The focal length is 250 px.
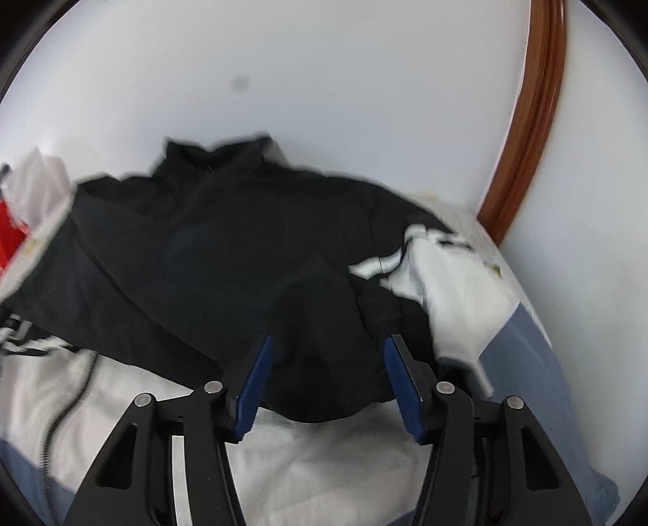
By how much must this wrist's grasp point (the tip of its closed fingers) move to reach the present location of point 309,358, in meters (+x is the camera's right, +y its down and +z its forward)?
(-0.012, 0.014, 0.018)

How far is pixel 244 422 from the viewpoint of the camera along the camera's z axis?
0.068 meters

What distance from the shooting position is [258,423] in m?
0.134

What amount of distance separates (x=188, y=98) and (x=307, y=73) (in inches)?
7.84

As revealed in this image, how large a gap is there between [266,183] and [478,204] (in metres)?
0.402

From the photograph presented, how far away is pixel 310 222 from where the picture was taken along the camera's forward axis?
286 mm

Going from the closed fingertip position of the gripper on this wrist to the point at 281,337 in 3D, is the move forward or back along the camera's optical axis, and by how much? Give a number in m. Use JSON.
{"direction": "forward", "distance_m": 0.026}

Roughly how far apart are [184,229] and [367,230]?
0.220 meters

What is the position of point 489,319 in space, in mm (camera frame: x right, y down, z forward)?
(165, 43, 214)

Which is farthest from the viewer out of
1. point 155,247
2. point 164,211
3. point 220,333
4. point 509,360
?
point 164,211

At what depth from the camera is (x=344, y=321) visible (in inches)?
6.53

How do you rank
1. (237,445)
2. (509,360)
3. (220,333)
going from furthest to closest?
(509,360) → (220,333) → (237,445)

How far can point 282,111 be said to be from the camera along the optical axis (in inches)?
12.67

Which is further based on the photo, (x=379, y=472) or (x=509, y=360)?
(x=509, y=360)

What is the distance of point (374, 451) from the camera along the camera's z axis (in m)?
0.129

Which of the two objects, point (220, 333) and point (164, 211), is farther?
point (164, 211)

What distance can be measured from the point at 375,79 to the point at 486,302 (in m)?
0.339

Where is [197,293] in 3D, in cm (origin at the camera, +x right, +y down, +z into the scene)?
(-10.8, 1.4, 18.8)

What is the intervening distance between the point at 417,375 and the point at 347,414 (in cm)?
7.0

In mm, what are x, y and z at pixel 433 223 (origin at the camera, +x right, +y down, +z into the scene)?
(131, -66, 286)

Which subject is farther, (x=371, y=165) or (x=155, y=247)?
(x=371, y=165)

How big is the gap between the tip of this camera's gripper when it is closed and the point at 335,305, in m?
0.049

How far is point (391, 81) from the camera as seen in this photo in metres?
0.283

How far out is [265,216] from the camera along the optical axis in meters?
0.287

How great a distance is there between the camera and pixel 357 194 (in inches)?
12.85

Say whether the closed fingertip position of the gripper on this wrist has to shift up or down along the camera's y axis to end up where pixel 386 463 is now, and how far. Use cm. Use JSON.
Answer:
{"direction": "down", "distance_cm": 8.3}

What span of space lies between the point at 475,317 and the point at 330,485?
0.187 meters
